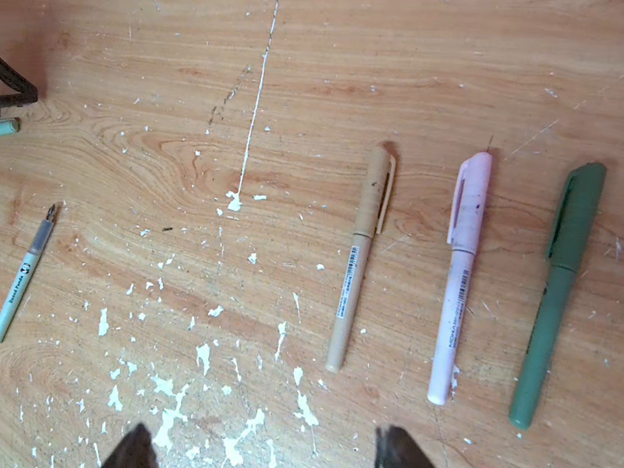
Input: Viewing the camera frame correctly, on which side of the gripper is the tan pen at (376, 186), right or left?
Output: Right.
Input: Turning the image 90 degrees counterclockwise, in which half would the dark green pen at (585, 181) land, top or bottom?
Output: Top.
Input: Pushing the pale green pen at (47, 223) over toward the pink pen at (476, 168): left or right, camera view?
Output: Right.
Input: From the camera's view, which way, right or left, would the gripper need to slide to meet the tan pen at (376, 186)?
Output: Right.
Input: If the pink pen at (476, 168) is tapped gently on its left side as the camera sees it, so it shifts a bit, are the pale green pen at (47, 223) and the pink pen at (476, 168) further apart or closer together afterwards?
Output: Further apart.
